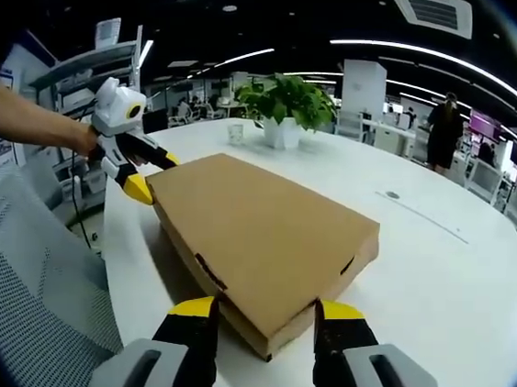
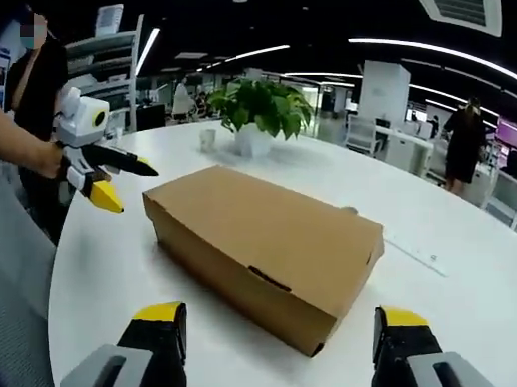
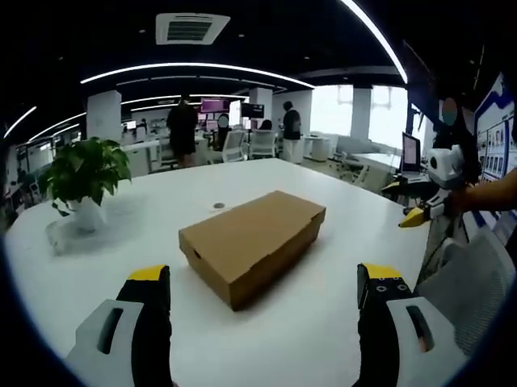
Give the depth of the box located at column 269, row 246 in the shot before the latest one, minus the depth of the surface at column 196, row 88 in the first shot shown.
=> -5537 mm
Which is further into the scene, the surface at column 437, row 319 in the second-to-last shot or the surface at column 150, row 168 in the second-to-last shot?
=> The surface at column 150, row 168 in the second-to-last shot
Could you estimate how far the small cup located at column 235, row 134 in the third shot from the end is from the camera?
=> 773 mm
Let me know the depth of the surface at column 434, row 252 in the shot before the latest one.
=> 300 mm
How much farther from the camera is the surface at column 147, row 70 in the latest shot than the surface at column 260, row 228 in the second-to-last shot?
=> 2667 mm
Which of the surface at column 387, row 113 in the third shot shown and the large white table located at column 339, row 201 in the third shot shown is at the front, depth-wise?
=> The large white table located at column 339, row 201 in the third shot shown
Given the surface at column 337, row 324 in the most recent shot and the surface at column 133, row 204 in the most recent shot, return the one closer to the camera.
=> The surface at column 337, row 324 in the most recent shot
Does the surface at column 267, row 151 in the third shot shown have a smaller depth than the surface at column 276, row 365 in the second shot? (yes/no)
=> No
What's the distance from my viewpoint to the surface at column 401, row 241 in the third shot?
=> 385 mm
